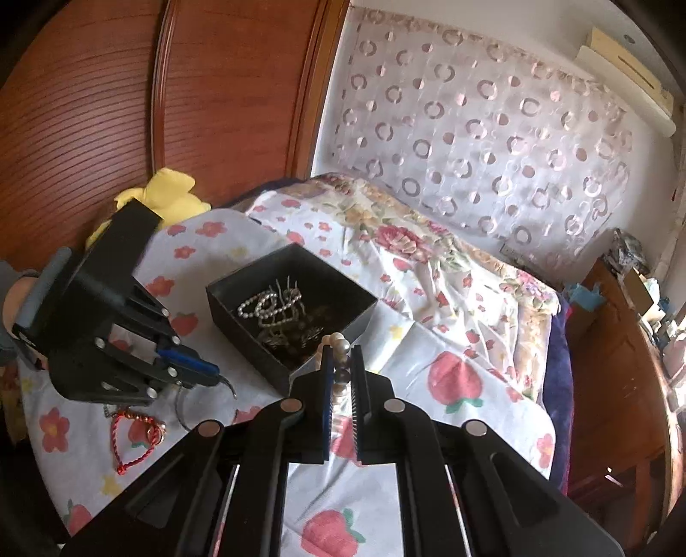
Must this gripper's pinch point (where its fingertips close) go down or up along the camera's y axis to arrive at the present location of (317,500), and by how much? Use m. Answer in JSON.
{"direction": "down", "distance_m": 0.138}

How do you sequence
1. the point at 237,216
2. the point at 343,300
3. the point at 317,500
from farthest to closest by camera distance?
1. the point at 237,216
2. the point at 343,300
3. the point at 317,500

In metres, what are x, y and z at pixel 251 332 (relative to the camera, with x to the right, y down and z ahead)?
(-0.099, 0.047, 0.276)

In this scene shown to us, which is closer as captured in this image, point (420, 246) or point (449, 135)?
point (420, 246)

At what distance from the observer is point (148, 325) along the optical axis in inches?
6.74

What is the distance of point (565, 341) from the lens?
30.94 inches

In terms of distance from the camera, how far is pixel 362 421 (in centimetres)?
7.7

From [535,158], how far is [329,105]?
5.463 feet

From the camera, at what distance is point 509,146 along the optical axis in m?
1.337

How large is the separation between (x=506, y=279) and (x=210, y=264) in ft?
3.784

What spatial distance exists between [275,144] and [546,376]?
4.827 feet

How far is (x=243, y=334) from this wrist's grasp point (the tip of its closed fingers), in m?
0.126

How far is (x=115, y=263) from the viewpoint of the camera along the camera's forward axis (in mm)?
91

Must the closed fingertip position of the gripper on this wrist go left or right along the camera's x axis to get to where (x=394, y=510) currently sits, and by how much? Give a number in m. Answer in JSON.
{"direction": "right", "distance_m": 0.045}

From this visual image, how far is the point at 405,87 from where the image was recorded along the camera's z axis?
58.27 inches

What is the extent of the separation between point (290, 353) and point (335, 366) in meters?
0.149

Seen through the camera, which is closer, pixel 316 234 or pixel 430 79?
pixel 316 234

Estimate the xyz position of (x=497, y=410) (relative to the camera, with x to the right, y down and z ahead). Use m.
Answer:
(0.191, 0.149, 0.257)

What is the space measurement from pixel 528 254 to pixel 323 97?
2055 mm

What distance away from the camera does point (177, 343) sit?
0.189 metres

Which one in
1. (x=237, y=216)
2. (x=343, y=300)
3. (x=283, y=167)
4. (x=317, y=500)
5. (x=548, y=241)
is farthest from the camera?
(x=548, y=241)

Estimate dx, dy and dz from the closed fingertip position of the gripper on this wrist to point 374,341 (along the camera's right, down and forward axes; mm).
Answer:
(37, 24, 172)

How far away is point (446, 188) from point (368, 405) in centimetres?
201.3

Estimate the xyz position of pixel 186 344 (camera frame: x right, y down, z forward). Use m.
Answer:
(-0.168, 0.060, 0.247)

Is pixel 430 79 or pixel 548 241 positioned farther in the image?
pixel 548 241

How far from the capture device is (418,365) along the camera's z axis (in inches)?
11.46

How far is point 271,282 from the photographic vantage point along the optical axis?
12.61 inches
